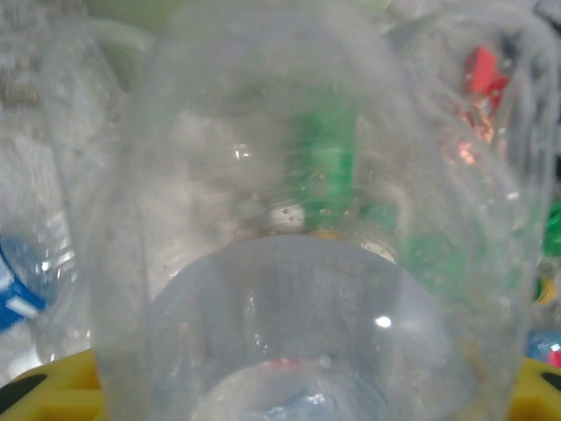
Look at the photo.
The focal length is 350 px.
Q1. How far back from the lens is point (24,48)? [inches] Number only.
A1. 12.0

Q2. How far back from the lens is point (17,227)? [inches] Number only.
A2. 11.1

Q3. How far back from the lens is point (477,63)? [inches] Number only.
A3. 16.0

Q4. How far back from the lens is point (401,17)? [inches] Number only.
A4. 16.7

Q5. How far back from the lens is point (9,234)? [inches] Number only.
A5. 11.0

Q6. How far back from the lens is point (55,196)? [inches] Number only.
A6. 11.5

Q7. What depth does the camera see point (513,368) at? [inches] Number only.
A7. 2.5

